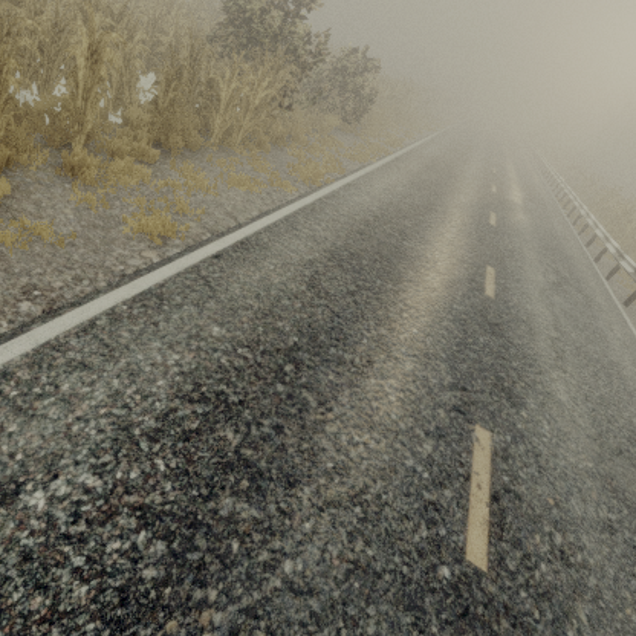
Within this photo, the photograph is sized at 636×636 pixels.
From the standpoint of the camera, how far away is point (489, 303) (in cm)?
847

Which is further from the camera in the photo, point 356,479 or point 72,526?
point 356,479

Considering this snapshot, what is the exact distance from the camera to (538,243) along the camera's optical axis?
1468 centimetres

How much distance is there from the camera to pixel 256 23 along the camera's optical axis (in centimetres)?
1330

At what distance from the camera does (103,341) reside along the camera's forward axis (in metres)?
3.81

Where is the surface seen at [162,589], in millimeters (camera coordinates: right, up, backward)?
(-821, -1427, -2499)

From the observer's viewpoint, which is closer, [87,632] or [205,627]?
[87,632]

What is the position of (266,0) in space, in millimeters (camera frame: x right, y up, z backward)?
(-1344, 8103, -12444)

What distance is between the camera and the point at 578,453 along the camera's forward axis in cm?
573

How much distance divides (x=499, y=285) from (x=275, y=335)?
6.05 m

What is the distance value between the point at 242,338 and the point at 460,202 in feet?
38.2

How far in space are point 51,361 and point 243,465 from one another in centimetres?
160

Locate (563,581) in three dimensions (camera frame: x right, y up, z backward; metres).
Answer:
(1.86, -2.02, -3.96)

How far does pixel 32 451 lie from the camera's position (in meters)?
2.78

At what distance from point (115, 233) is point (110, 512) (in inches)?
147

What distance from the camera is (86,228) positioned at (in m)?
5.32

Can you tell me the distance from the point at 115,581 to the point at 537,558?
322cm

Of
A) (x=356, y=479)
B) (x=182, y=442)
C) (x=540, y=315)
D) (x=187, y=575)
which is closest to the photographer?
(x=187, y=575)

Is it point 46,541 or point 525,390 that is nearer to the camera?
point 46,541

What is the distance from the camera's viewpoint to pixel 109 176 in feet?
21.4

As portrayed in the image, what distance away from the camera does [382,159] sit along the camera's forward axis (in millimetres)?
15565

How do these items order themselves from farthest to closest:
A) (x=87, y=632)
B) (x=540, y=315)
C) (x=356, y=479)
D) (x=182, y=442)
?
1. (x=540, y=315)
2. (x=356, y=479)
3. (x=182, y=442)
4. (x=87, y=632)
